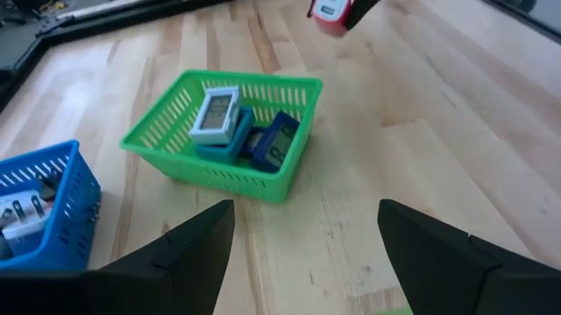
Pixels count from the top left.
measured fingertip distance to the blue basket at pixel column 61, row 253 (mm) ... 198
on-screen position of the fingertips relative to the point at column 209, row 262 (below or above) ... above
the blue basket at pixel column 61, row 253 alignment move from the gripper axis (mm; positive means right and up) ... (-169, -76)
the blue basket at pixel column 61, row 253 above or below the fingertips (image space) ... below
